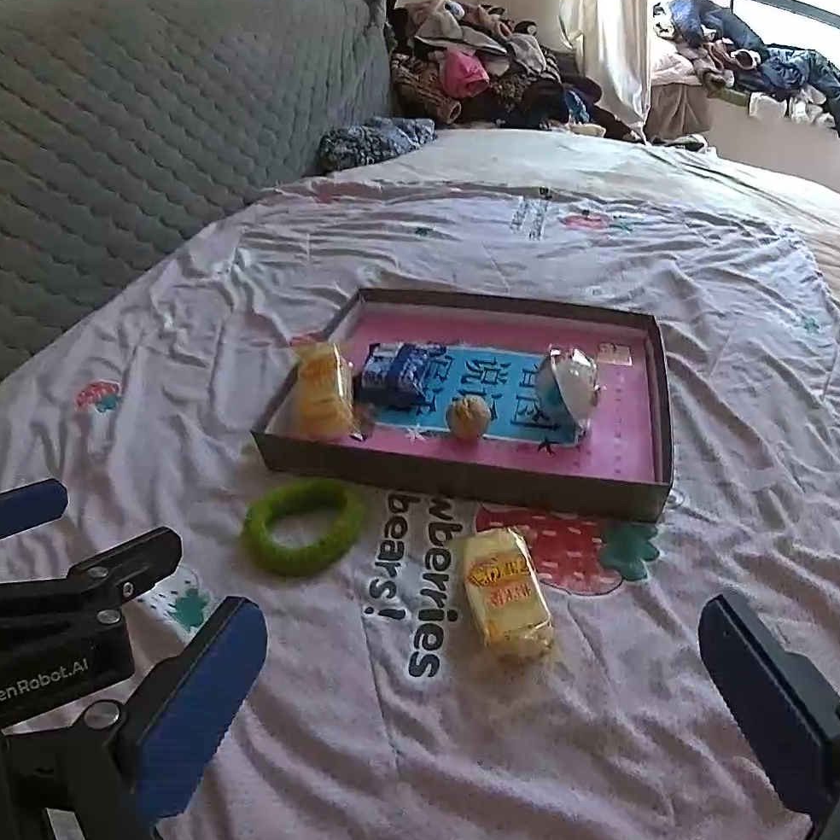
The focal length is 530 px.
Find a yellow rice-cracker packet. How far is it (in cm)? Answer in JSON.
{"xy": [507, 600], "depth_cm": 26.7}
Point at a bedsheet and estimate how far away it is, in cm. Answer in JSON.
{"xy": [398, 797], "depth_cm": 20.2}
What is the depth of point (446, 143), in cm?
129.7
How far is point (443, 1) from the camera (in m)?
1.48
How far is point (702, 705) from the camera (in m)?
0.23
